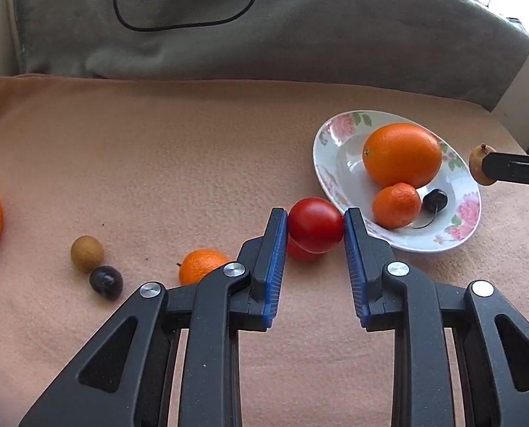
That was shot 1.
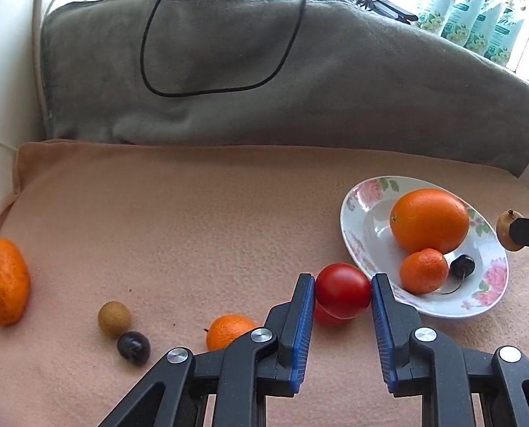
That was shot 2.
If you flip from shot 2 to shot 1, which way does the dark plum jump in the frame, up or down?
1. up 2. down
1. up
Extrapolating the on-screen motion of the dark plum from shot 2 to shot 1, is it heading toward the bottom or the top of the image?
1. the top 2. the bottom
1. the top
